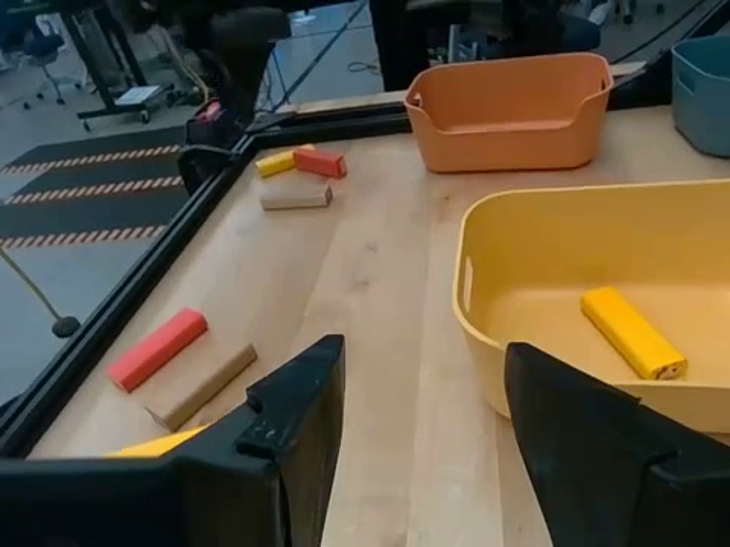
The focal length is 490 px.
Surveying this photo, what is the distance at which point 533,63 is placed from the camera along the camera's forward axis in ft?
1.827

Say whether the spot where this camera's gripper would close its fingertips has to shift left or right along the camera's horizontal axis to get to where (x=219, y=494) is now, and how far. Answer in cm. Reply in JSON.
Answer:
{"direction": "left", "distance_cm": 2.9}

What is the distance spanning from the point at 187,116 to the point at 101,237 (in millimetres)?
1775

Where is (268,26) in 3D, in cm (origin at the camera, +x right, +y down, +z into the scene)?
(-7.4, -19.0, 38.4)

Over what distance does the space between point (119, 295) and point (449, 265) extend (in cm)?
28.7

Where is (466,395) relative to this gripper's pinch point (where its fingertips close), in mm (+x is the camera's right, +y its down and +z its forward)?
(46, 55, 192)

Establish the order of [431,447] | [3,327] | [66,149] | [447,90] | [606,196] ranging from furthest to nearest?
[66,149], [3,327], [447,90], [606,196], [431,447]

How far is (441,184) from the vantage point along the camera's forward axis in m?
0.527

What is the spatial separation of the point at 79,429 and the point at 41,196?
3324 millimetres

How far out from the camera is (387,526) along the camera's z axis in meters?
0.247

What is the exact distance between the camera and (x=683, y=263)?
317 mm

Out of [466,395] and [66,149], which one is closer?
[466,395]

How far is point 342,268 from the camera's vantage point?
1.442ft

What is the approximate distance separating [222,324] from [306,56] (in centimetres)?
439.8

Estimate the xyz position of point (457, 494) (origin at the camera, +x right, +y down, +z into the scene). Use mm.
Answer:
(48, 115, 252)

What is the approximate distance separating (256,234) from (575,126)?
0.334m

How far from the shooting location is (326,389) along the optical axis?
0.265 feet

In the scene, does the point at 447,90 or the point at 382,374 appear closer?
the point at 382,374

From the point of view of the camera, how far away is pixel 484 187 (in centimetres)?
50.4

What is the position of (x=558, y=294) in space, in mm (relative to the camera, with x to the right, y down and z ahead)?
(140, 15, 347)

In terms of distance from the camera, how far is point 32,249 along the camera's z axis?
2.539 metres

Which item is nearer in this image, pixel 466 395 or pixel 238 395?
pixel 466 395

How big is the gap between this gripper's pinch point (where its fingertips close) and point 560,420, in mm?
34

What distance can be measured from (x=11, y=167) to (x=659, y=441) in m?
4.540

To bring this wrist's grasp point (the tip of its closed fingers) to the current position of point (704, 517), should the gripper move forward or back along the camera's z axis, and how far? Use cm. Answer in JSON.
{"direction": "back", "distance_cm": 6.0}

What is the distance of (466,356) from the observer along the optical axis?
32.8 cm

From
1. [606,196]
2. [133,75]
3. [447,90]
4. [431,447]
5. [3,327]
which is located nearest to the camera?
[431,447]
